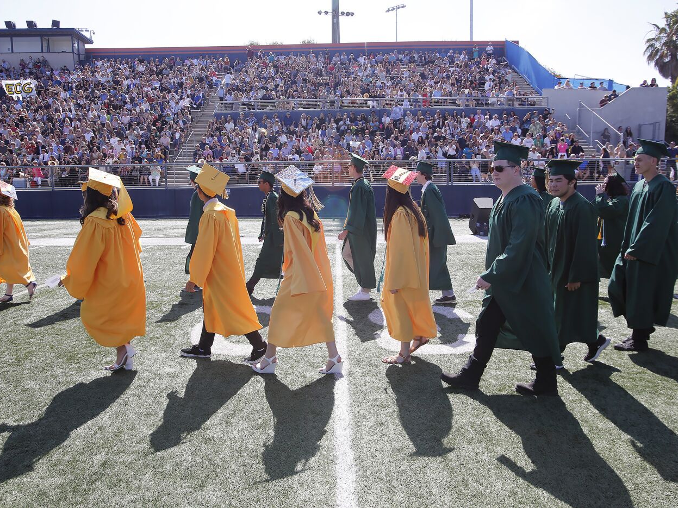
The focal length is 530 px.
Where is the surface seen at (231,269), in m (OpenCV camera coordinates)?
(-0.97, 0.14, 4.78)

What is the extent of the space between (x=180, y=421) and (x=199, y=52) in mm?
34352

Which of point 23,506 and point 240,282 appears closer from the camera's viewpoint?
point 23,506

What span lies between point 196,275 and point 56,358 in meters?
1.80

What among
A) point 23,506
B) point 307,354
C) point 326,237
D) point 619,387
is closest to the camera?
point 23,506

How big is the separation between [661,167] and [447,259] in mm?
11326

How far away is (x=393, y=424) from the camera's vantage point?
375 cm

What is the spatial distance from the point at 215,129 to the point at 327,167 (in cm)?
823

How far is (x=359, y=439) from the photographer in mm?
3554

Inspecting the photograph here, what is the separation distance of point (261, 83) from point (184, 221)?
47.4 feet

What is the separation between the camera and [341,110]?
79.5ft

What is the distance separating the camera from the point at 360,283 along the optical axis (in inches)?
276

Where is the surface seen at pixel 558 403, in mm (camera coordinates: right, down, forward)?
(1671, 1144, 4011)

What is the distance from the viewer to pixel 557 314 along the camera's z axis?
15.3 ft

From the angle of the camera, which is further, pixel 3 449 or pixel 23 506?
pixel 3 449

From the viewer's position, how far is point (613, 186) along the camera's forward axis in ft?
20.4

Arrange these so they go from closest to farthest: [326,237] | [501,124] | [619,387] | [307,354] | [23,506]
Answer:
[23,506], [619,387], [307,354], [326,237], [501,124]

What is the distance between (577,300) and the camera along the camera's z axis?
4.60 m

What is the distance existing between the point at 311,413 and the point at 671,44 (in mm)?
38539

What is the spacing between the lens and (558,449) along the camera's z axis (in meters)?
3.37

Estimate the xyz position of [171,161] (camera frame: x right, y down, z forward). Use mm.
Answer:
(-7110, -3948, 22462)

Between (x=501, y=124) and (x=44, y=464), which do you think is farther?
(x=501, y=124)

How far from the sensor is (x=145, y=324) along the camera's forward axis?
514 centimetres
